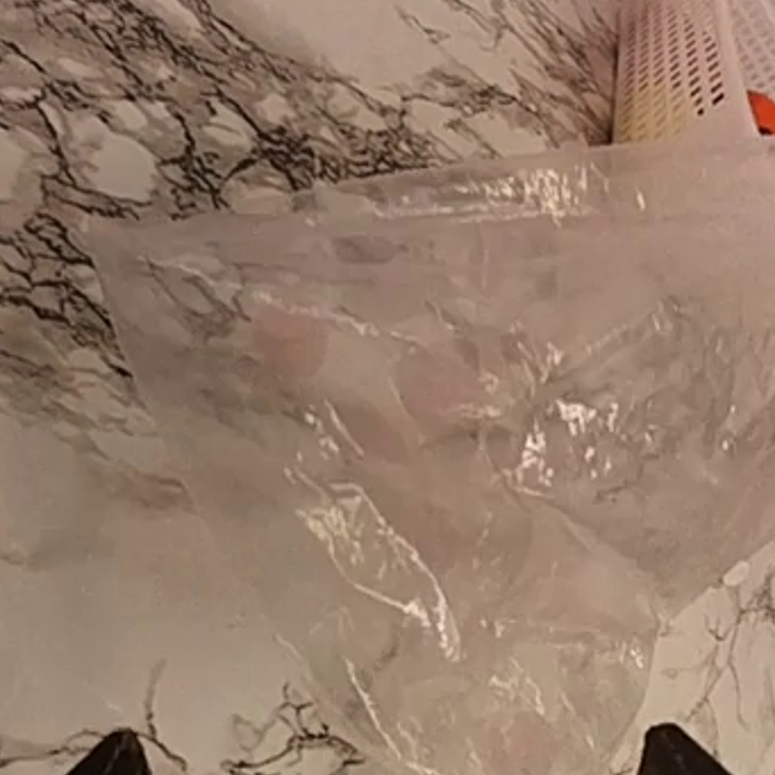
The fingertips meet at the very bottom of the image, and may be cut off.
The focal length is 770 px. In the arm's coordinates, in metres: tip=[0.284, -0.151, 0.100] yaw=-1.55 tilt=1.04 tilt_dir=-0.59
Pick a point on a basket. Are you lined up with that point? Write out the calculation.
Basket: at (703, 39)
Where the gripper would land if lowered straight down: (105, 713)
Offset right in the image ≈ 0.257 m
Offset up in the image ≈ 0.323 m
Image right, in the arm's axes = (cos(yaw), sin(yaw)) = (cos(-1.55), sin(-1.55)) = (0.021, -1.000)
Image up, in the arm's axes = (-sin(yaw), cos(yaw)) = (1.000, 0.021)
Move = offset right × image right + offset up × image up = 0.257 × (0.021, -1.000) + 0.323 × (1.000, 0.021) = (0.328, -0.250) m
Target = tip + move = (0.284, -0.151) + (0.328, -0.250) = (0.612, -0.401) m
Length of the move = √(0.328² + (-0.250)²) = 0.412 m
Lined up (within 0.02 m)? 0.412 ≥ 0.02, so no
